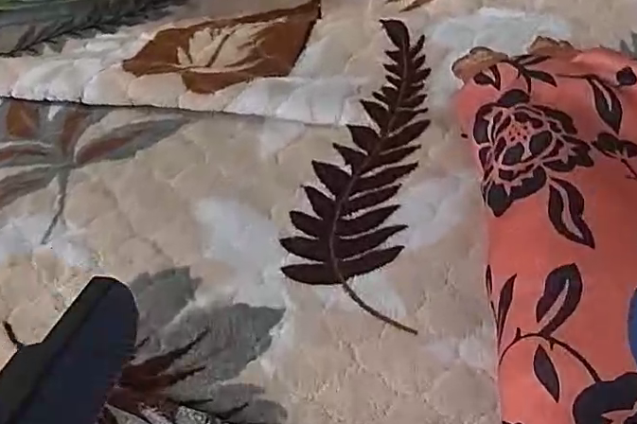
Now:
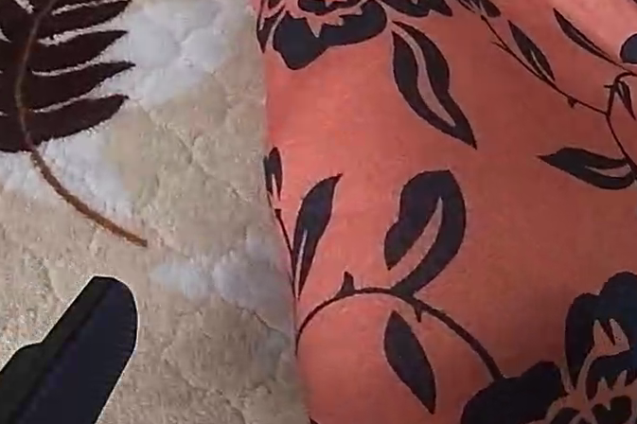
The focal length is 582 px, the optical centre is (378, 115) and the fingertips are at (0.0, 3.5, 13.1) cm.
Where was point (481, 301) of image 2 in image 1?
[589, 337]
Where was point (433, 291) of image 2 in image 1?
[560, 332]
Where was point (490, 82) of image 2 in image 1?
[613, 205]
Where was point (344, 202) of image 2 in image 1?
[518, 289]
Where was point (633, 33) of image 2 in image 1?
out of view
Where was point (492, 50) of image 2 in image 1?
[624, 182]
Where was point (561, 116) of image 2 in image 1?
out of view
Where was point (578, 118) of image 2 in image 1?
out of view
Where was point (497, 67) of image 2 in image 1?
[623, 194]
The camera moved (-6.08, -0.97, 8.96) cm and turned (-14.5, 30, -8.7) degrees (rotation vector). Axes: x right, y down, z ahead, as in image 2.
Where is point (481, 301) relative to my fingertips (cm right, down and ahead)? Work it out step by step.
Match in image 1: (589, 337)
Lens distortion: too large to triangulate
Estimated depth ≈ 11.5 cm
Right of the camera ≈ 2.1 cm
Down from the camera ≈ 3.9 cm
From the fingertips = (right, down, depth) - fingertips = (2.1, 3.9, 11.5) - (0.0, 3.5, 13.1) = (2.1, 0.4, -1.6) cm
Would the fingertips close on that exact spot? maybe
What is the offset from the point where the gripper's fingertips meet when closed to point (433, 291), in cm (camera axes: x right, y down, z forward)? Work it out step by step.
Match in image 1: (560, 332)
Lens distortion: too large to triangulate
Estimated depth ≈ 11.5 cm
Right of the camera = (x - centre x) · depth / focal length = (433 - 378) · 11.5 / 582 = 1.1 cm
Down from the camera = (y - centre y) · depth / focal length = (291 - 115) · 11.5 / 582 = 3.5 cm
From the fingertips = (right, down, depth) - fingertips = (1.1, 3.5, 11.5) - (0.0, 3.5, 13.1) = (1.1, 0.0, -1.6) cm
Would the fingertips close on that exact spot? yes
